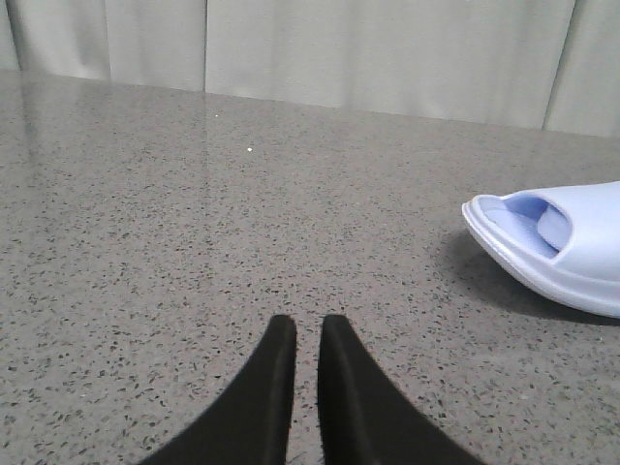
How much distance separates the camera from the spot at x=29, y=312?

~22.4 cm

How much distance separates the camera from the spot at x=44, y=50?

~56.3 cm

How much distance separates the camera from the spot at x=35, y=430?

~17.1 cm

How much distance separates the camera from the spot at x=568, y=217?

~26.5 cm

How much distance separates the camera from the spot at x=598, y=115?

~61.1 cm

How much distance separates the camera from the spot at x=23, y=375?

~19.2 cm

